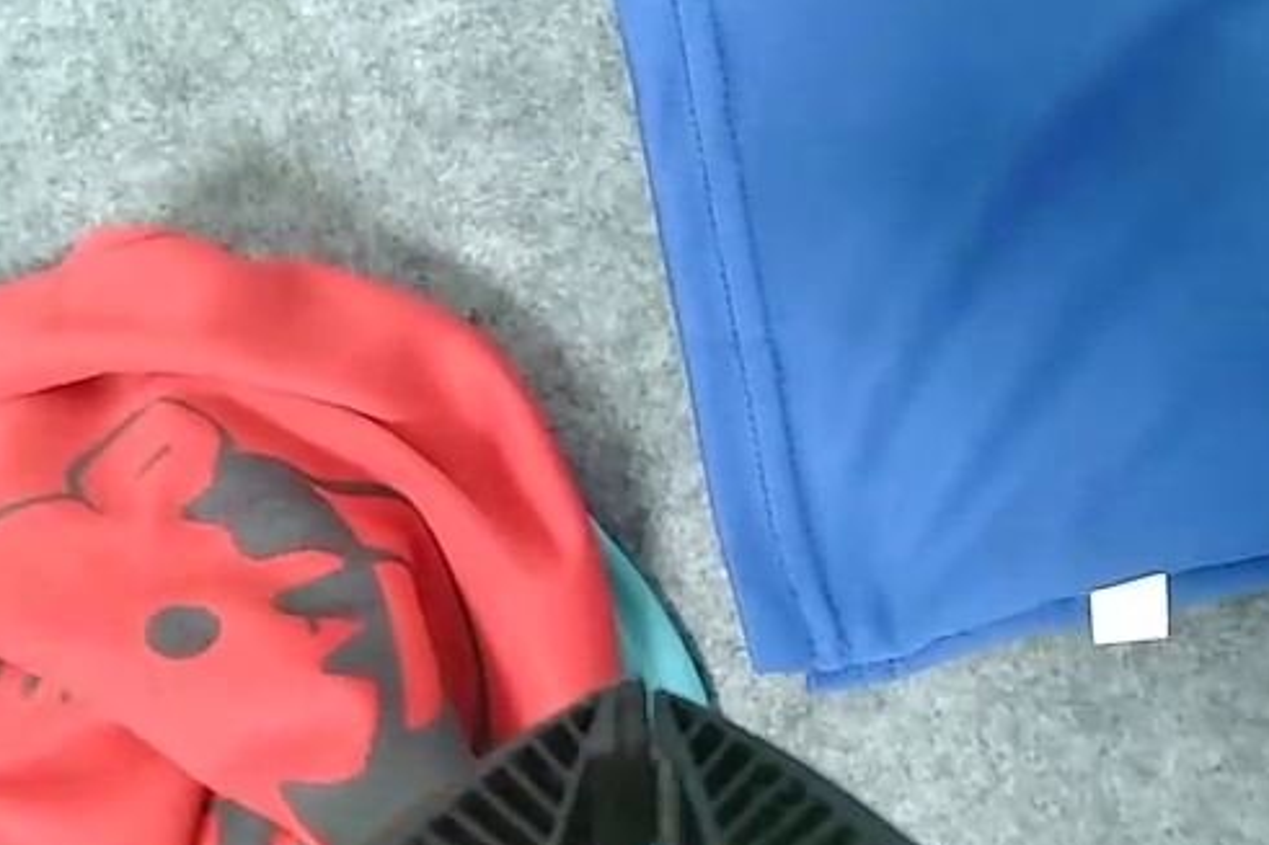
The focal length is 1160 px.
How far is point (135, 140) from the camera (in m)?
0.255
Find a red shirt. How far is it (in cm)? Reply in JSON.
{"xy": [130, 541], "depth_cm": 19.2}
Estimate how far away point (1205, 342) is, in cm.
22.4
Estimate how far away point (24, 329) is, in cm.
20.8
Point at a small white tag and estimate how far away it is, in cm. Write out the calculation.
Position in the image: (1128, 608)
Edge pixels: (1091, 609), (1169, 609)
Apparent size = 1169 - 1091 = 78 px
Actual size ~ 1.5 cm
Distance = focal length * actual size / apparent size = 1160 * 1.5 / 78 = 22.3 cm
